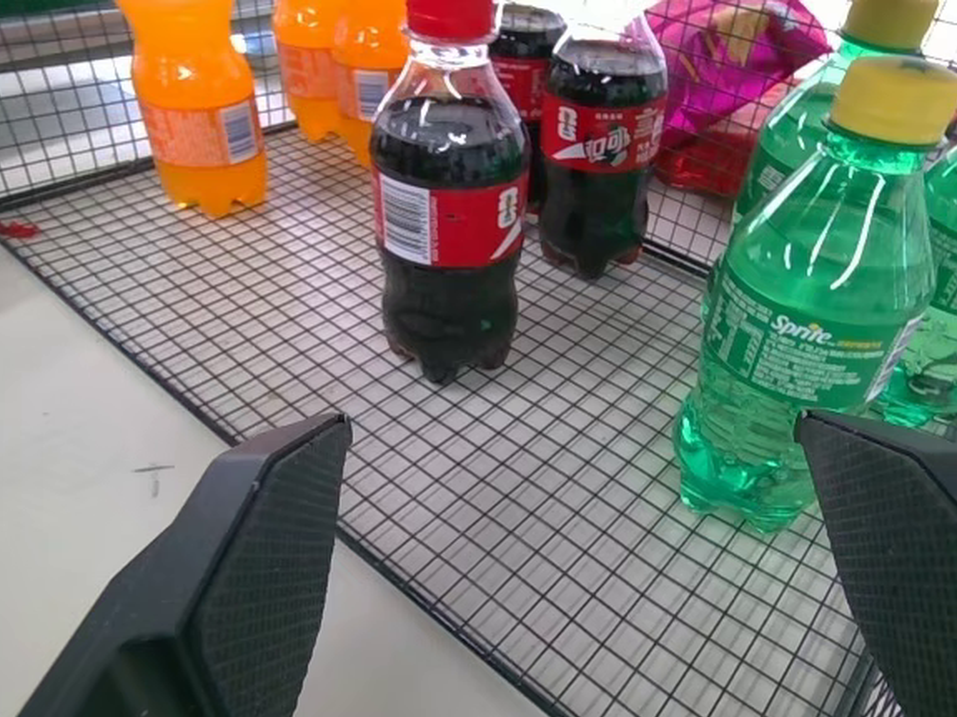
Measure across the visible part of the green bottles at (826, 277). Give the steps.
Actual size ~ 15.8 cm
Opposite edges: (710, 510), (932, 65)
Size in the image = sqrt((932 - 710)**2 + (510 - 65)**2) = 497 px
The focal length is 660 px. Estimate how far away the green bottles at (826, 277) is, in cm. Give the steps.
Distance from the camera = focal length * actual size / size in the image = 660 * 15.8 / 497 = 21.0 cm
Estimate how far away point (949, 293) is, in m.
0.26
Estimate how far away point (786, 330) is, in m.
0.20
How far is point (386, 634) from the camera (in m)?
0.21
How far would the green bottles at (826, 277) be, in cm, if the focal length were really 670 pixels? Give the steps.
Distance from the camera = focal length * actual size / size in the image = 670 * 15.8 / 497 = 21.3 cm
